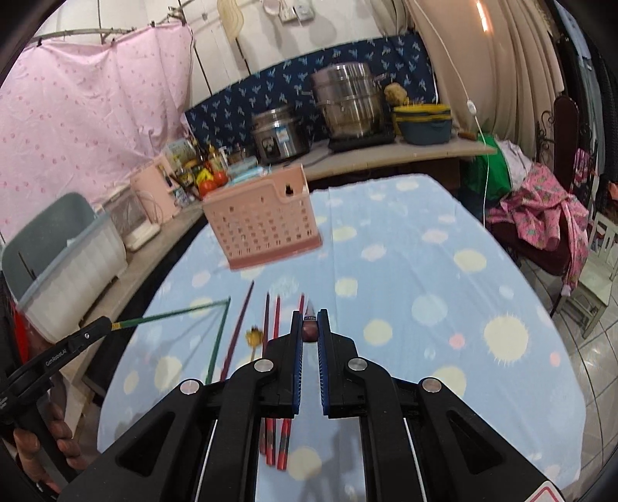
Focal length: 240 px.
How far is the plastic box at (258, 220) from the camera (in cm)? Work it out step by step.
Physical span: about 18.0 cm
Endpoints: (214, 234), (311, 204)
Span in pixels = sqrt((311 - 214)^2 + (234 - 204)^2) = 102 px
Depth = focal length * physical span / span in pixels = 240 * 18.0 / 102 = 42.4 cm
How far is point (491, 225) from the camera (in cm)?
76.7
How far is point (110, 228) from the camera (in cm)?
49.2
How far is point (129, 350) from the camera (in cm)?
33.8
